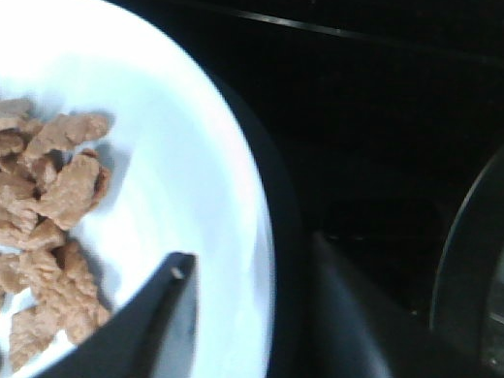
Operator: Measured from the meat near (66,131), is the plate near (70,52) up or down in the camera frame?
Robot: up
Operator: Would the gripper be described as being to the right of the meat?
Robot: yes
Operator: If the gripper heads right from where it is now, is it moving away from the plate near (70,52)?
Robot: yes
